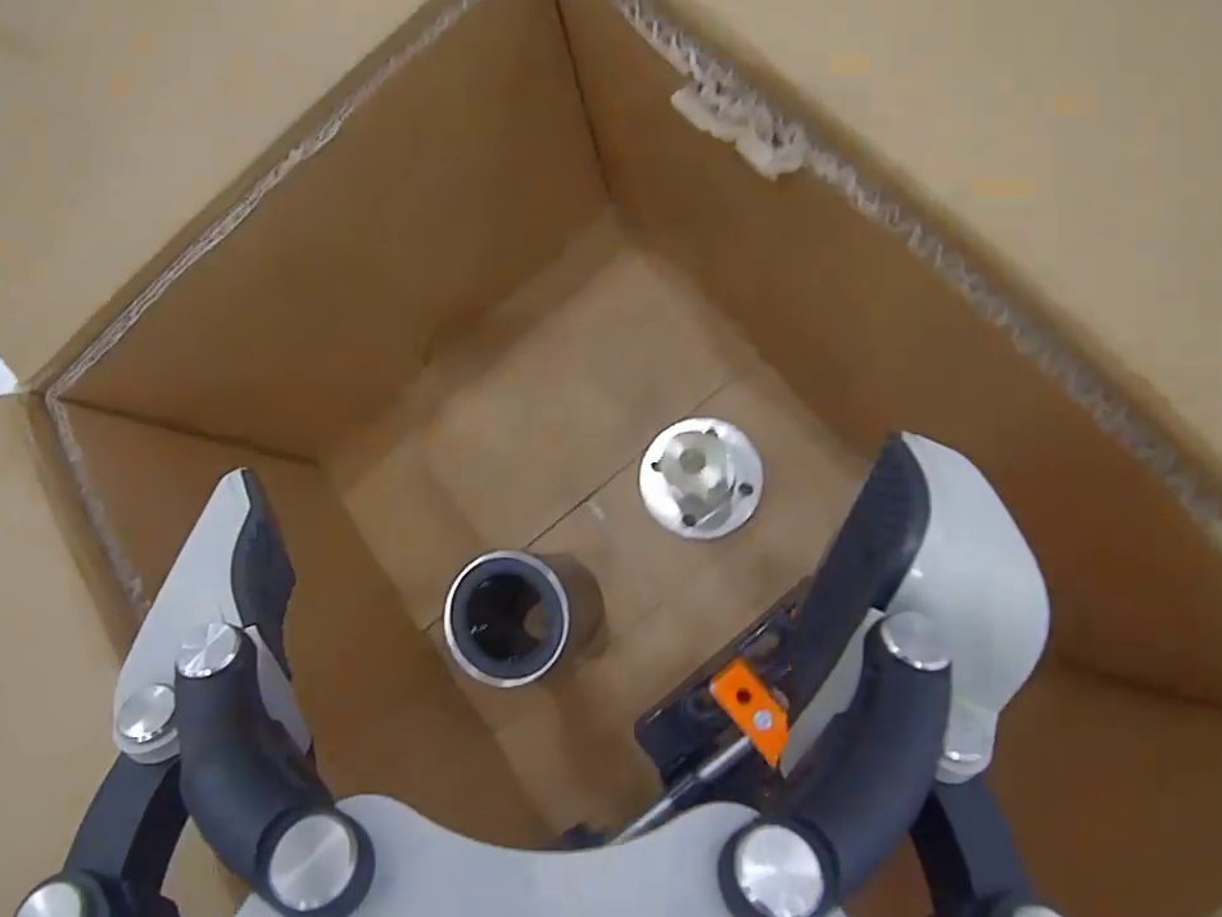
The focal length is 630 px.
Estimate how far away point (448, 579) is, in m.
0.322
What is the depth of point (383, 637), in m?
0.288
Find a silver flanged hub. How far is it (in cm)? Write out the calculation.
Location: (701, 483)
Edge pixels: (638, 479), (763, 479)
Size in pixels = 763 - 638 = 125 px
Physical size: about 5.6 cm
Depth = focal length * physical size / size in pixels = 630 * 5.6 / 125 = 28.2 cm
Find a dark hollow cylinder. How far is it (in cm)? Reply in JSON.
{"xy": [514, 623], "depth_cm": 26.2}
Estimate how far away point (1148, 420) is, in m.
0.119
